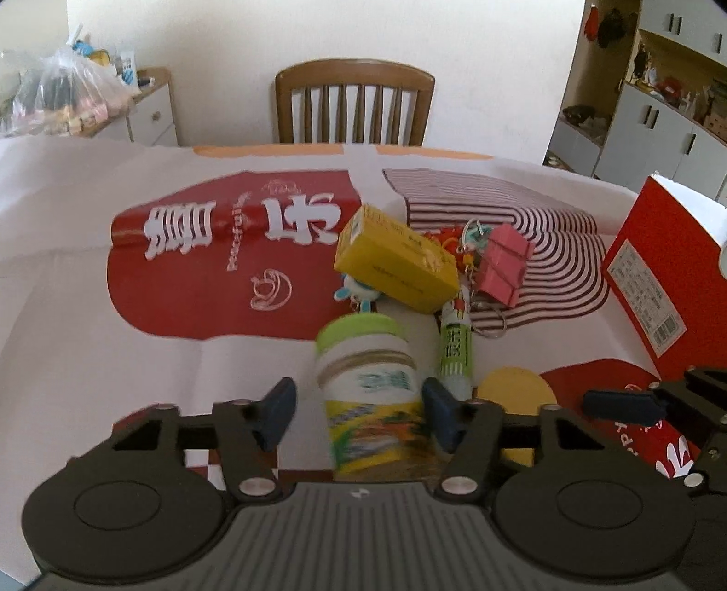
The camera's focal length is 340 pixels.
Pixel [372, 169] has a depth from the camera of 35.1 cm.
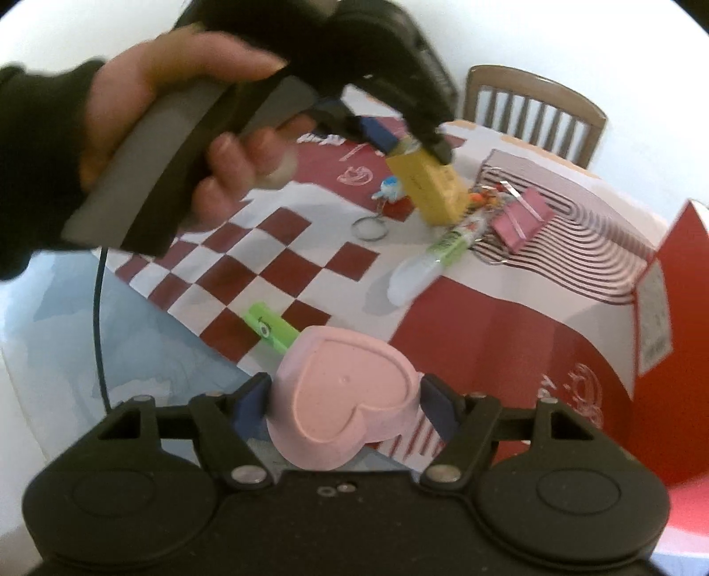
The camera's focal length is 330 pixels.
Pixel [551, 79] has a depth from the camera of 67.9 cm.
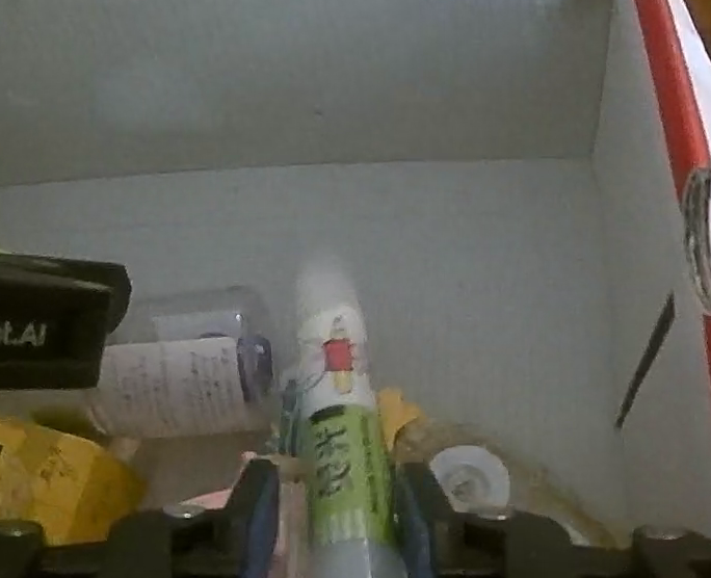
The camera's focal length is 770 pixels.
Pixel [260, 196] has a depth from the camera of 26.9 cm.
